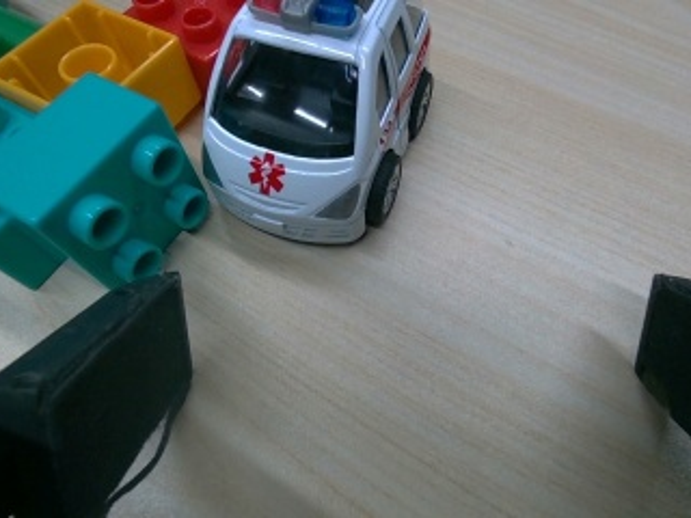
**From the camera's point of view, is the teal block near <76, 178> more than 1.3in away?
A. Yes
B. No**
A

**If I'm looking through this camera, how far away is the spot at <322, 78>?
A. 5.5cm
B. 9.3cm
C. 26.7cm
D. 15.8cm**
B

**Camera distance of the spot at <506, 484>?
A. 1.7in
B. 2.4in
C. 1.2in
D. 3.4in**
D

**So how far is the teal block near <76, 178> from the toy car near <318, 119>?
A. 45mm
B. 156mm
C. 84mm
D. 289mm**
A

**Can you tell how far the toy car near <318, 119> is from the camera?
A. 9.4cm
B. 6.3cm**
A

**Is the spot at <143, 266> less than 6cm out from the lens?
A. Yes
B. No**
B

